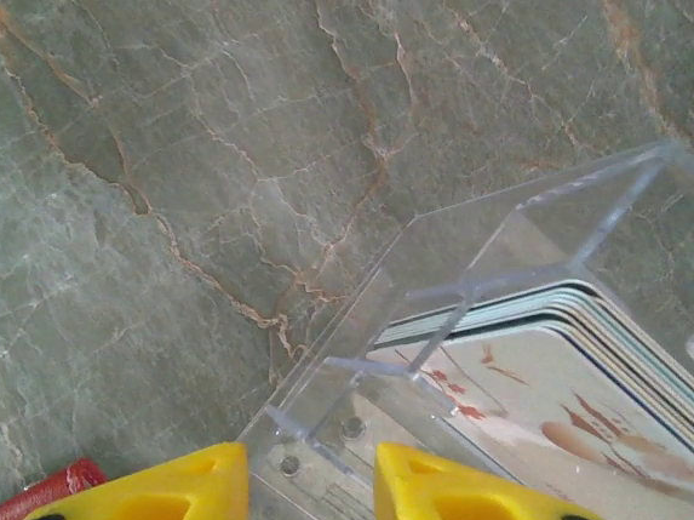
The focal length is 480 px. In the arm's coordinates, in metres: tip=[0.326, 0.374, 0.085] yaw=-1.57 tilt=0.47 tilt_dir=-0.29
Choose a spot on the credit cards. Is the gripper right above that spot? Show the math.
Credit cards: at (523, 388)
Spot straight below the gripper: (283, 393)
Gap right in the picture ≈ 0.030 m
Gap up in the picture ≈ 0.019 m
Picture right, in the arm's axes = (cos(yaw), sin(yaw)) = (cos(-1.57), sin(-1.57)) = (0.001, -1.000)
Picture up, in the arm's axes = (-sin(yaw), cos(yaw)) = (1.000, 0.001)
Move = gap right * picture right + gap up * picture up = 0.030 * (0.001, -1.000) + 0.019 * (1.000, 0.001) = (0.019, -0.030) m
Target = tip + move = (0.326, 0.374) + (0.019, -0.030) = (0.345, 0.344) m
Length of the move = sqrt(0.019^2 + (-0.030)^2) = 0.036 m
Lined up (within 0.02 m)? 0.036 >= 0.02, so no
